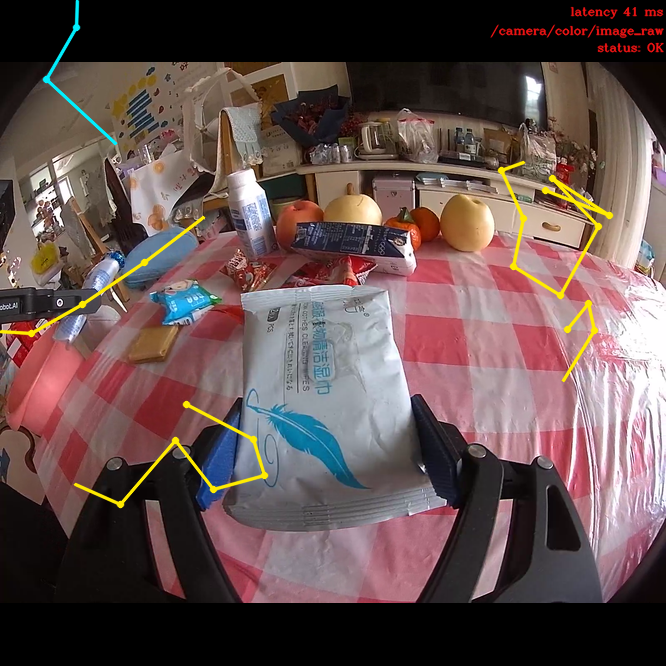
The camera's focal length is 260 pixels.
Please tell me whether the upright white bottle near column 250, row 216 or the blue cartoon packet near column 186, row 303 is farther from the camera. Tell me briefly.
The upright white bottle, I'd say.
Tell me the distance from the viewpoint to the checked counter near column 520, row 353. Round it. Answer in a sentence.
That's 18 centimetres.
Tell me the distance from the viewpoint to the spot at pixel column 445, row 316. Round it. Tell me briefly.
Looks like 22 centimetres.
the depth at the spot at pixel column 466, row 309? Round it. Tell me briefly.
Roughly 22 centimetres from the viewpoint.
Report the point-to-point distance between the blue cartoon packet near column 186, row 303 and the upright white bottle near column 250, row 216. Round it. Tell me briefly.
Roughly 15 centimetres in a straight line.
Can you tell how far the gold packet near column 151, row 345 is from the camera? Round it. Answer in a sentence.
It's 24 centimetres away.
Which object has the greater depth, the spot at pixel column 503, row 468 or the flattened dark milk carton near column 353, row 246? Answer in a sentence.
The flattened dark milk carton near column 353, row 246 is deeper.
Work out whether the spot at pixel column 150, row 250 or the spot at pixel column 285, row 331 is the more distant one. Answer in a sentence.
I'd go with the spot at pixel column 150, row 250.
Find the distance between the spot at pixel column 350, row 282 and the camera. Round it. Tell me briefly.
Somewhere near 23 centimetres.
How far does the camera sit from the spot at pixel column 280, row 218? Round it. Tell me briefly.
Maybe 33 centimetres.
